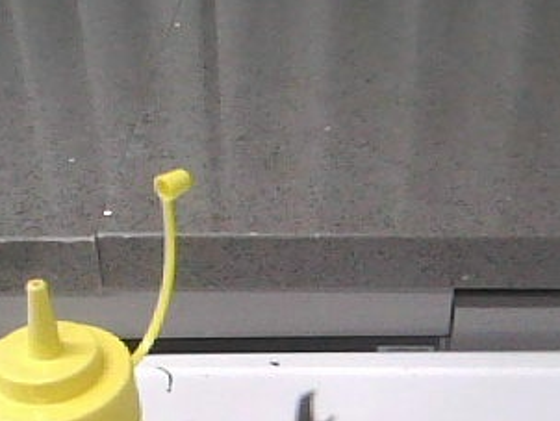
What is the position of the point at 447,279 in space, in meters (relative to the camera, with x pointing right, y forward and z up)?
(0.106, 0.575, -0.043)

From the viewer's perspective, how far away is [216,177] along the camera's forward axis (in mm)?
633

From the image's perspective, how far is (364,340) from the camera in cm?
61.8

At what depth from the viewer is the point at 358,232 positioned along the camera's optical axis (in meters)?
0.564

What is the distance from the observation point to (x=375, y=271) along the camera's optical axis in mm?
572

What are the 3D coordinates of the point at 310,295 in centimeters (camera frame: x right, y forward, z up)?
(2.0, 59.9, -5.6)

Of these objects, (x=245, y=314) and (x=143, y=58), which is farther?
(x=143, y=58)

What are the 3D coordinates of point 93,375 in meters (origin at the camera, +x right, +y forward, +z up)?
(-0.067, 0.325, -0.059)

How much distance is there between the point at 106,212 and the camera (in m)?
0.589

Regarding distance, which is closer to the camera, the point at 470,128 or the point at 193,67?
the point at 470,128

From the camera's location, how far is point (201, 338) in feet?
2.015

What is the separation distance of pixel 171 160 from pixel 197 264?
0.115m

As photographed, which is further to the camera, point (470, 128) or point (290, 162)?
point (470, 128)

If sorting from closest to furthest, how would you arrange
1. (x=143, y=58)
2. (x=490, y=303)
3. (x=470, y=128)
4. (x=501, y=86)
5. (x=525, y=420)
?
(x=525, y=420) → (x=490, y=303) → (x=470, y=128) → (x=501, y=86) → (x=143, y=58)

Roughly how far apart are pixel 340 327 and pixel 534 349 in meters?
0.133

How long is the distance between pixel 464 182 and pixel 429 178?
0.024m

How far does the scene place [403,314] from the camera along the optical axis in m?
0.603

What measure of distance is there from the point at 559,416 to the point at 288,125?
29.9cm

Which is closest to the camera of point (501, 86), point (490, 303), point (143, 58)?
point (490, 303)

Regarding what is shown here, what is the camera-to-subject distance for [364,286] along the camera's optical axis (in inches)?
22.74

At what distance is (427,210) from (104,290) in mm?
213

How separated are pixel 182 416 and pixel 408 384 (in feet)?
0.478

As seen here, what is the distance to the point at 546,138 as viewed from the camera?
69.4 cm
